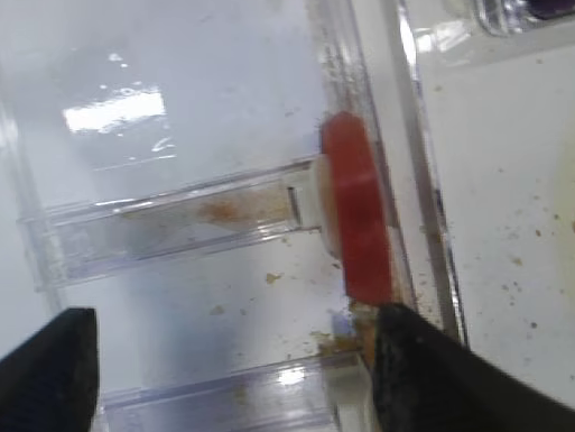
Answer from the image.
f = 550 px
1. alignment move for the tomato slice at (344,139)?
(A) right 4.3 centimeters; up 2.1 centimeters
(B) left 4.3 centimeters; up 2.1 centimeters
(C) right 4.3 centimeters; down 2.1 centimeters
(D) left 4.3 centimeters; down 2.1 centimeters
A
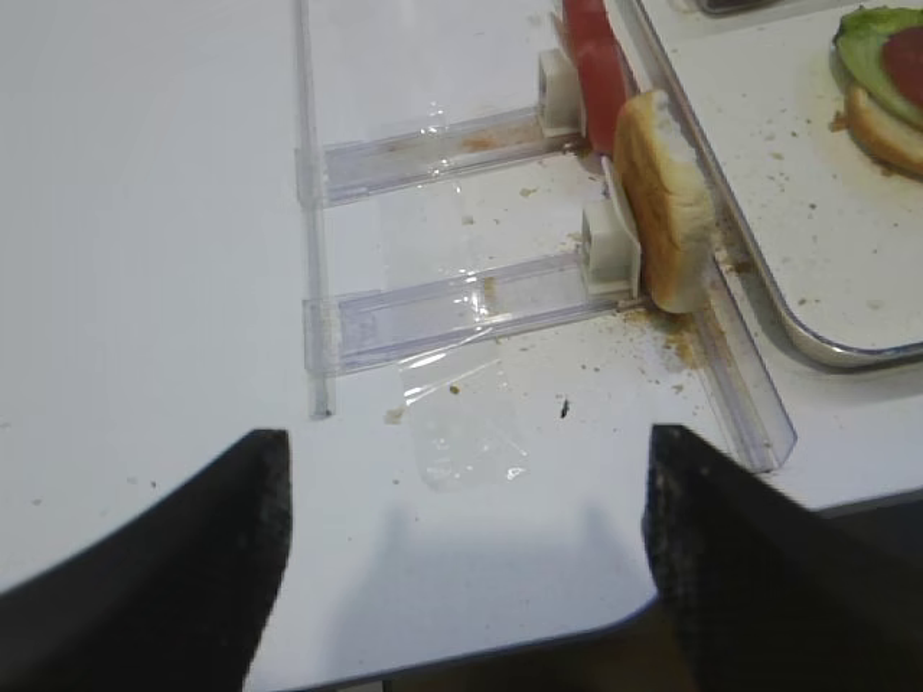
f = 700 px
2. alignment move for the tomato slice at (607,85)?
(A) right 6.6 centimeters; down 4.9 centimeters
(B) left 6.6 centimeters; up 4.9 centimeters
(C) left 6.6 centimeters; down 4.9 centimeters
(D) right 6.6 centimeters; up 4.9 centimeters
D
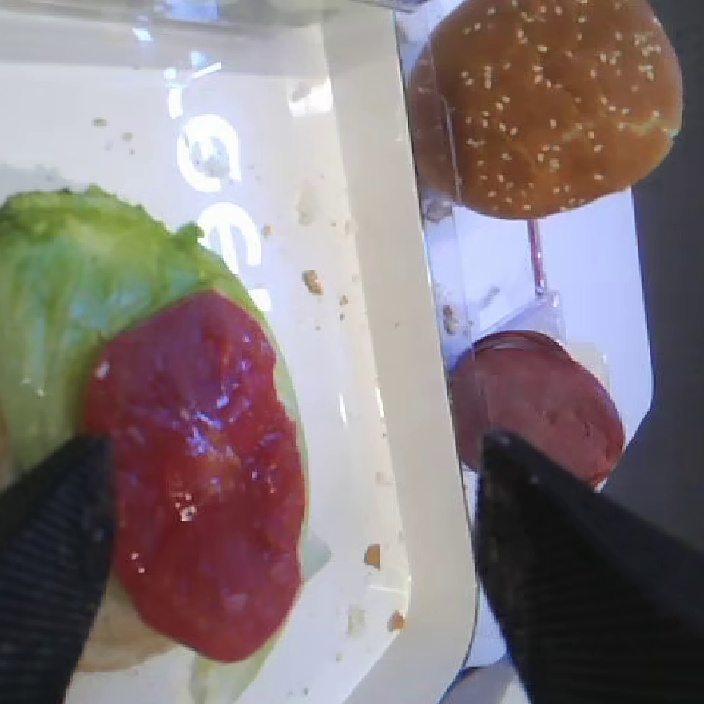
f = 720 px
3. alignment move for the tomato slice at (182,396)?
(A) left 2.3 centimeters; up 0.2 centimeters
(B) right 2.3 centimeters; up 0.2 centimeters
A
